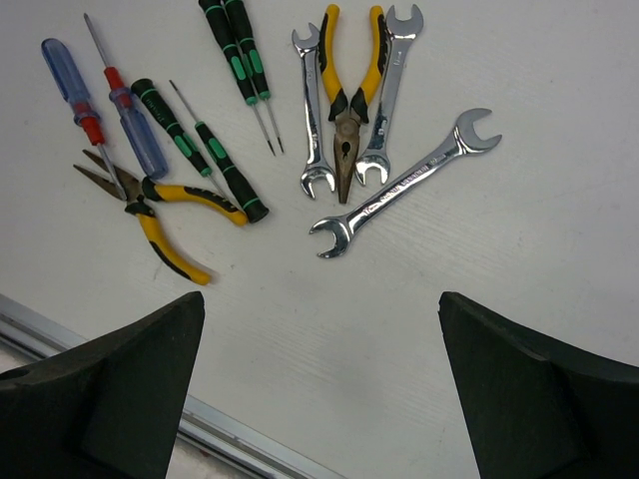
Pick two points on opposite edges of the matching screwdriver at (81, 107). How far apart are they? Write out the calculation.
Physical size ~ 15.6 cm
Edges: (49, 39), (125, 199)
Size in the image = sqrt((125 - 49)**2 + (199 - 39)**2) = 177 px
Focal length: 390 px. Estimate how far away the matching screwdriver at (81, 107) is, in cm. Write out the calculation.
Distance = focal length * physical size / size in the image = 390 * 15.6 / 177 = 34.4 cm
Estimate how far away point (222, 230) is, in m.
0.33
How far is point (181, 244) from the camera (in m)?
0.33
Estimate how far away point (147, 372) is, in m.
0.10
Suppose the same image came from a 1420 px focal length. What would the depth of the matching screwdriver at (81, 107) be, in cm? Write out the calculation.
Distance = focal length * physical size / size in the image = 1420 * 15.6 / 177 = 125.2 cm
